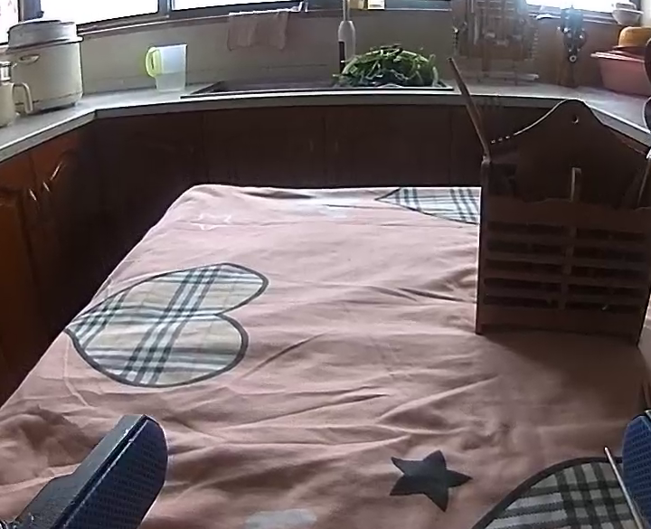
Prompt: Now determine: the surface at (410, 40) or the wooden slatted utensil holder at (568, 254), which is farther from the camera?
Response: The surface at (410, 40).

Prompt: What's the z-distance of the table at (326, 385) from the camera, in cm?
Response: 38.3 cm.

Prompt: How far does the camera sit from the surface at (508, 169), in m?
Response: 0.428 m.

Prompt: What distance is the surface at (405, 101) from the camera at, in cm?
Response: 147.6 cm.

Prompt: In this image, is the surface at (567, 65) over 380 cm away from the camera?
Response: Nope.

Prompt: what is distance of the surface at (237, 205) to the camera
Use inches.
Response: 29.7 in.

